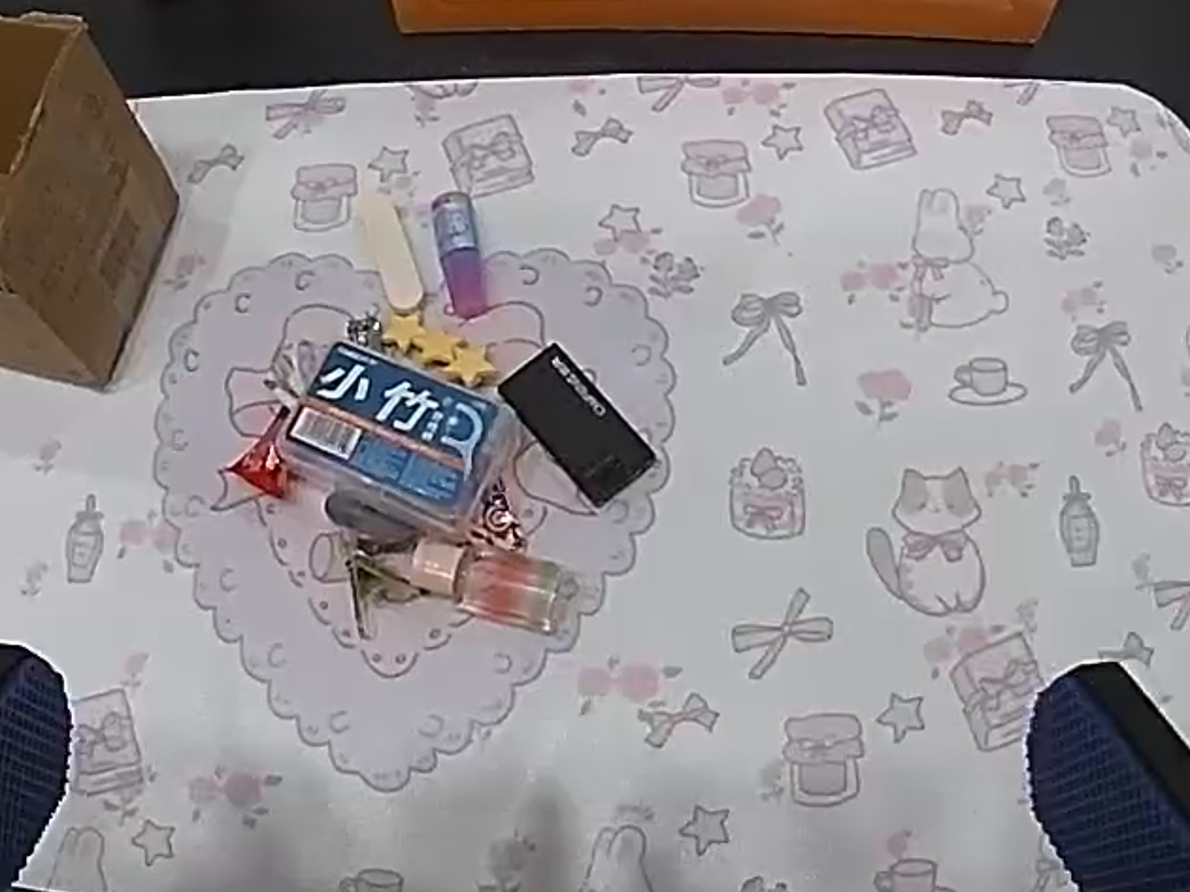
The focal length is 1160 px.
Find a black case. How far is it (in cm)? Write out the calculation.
Pixel: (579, 423)
Edge pixels: (524, 362), (631, 487)
Size in pixels = √((631 − 524)² + (487 − 362)²) = 165 px
Physical size ≈ 7.0 cm
Depth = focal length × physical size ÷ size in pixels = 1160 × 7.0 ÷ 165 = 49.2 cm
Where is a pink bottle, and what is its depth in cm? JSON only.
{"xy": [513, 591], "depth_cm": 44.9}
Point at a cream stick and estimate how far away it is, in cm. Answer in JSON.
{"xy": [391, 244], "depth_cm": 52.6}
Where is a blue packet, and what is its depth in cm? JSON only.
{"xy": [391, 438], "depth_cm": 44.9}
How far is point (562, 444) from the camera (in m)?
0.480
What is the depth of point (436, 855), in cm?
41.9
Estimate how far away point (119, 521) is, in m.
0.485
